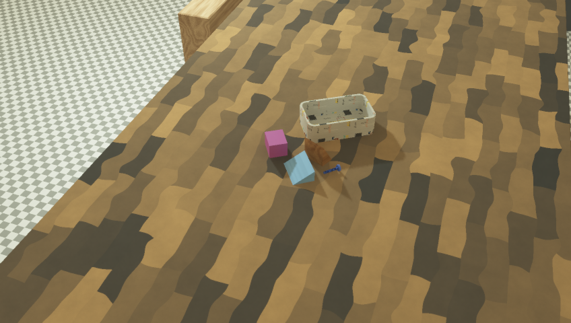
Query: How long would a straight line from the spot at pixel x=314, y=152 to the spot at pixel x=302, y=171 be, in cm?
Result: 5.5 centimeters.
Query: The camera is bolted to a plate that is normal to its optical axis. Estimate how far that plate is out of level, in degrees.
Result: 48 degrees.
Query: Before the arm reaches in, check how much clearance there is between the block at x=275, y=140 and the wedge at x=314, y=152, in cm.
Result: 3.7 centimeters.
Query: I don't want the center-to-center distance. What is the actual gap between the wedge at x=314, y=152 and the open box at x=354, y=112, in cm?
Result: 2.0 centimeters.
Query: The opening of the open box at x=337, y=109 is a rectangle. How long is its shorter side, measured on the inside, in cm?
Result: 8.6 centimeters.
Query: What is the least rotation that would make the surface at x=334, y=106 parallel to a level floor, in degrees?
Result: 90 degrees.
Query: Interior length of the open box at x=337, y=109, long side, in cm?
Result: 14.9 centimeters.
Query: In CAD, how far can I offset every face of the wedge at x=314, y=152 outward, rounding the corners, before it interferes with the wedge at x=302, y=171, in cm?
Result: 1.0 centimeters.
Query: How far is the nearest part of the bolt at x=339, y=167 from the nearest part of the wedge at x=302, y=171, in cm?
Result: 2.4 centimeters.
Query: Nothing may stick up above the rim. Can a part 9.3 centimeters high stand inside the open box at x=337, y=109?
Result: Nope.
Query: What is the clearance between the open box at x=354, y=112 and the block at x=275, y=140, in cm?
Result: 5.5 centimeters.
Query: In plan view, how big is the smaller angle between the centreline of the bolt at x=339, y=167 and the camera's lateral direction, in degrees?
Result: 26 degrees.
